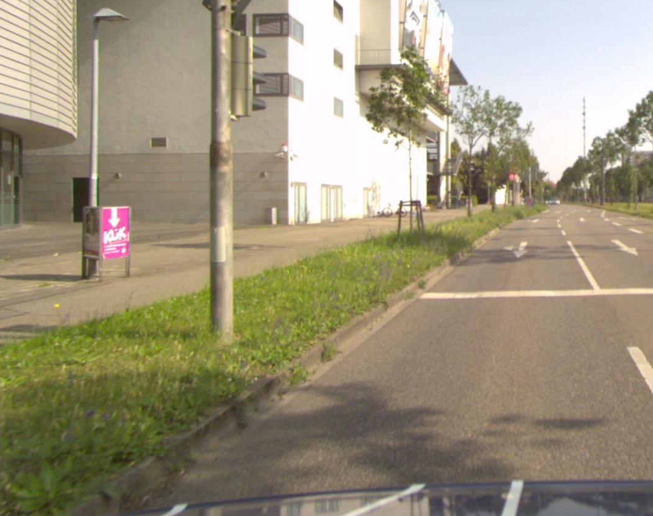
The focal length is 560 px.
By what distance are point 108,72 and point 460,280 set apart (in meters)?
26.1

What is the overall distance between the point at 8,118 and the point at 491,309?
15.8 m

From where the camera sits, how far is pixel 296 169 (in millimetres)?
29674

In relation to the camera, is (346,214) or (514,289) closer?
(514,289)

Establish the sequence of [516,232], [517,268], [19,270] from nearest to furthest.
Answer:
[517,268] < [19,270] < [516,232]

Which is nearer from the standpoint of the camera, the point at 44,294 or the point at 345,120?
the point at 44,294

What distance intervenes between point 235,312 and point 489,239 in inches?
601

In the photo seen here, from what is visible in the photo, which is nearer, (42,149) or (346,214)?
(42,149)

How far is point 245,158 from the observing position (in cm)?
2989

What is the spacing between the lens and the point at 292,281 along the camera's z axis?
10.3m

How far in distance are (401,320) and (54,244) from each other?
1299 centimetres

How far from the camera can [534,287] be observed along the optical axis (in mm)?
9694

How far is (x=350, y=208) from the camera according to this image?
1452 inches

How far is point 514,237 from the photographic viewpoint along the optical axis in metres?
21.2

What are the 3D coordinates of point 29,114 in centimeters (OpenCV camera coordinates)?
(-804, -428, 1978)

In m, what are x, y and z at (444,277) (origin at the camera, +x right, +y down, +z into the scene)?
(2.51, 0.45, 11.92)

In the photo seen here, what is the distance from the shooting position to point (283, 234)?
23.6 m

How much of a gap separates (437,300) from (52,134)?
17.6 m

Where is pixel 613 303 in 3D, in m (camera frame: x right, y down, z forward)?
(4.16, 0.75, 7.58)

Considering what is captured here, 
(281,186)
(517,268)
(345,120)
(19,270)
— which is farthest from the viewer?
(345,120)

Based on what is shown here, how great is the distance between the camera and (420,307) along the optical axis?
353 inches

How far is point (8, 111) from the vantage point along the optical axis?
62.1 ft

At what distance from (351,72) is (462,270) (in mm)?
26542
